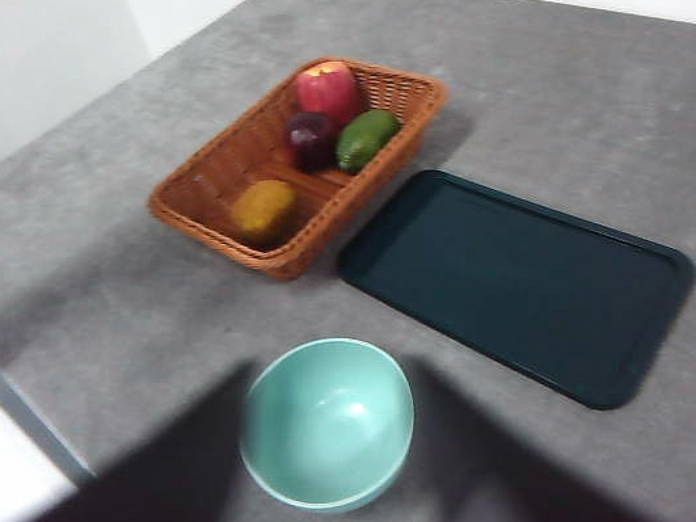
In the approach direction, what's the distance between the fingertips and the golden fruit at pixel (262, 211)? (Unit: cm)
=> 41 cm
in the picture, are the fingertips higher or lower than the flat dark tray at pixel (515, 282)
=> lower
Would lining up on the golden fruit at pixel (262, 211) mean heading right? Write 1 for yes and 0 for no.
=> 0
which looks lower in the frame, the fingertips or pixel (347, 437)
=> pixel (347, 437)
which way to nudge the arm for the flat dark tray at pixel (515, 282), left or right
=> right
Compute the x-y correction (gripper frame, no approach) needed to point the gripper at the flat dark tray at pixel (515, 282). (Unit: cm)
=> right: 16 cm, down: 15 cm
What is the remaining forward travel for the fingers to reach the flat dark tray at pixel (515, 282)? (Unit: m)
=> 0.35 m
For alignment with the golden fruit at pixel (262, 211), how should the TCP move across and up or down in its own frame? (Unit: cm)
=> left: 6 cm, down: 11 cm
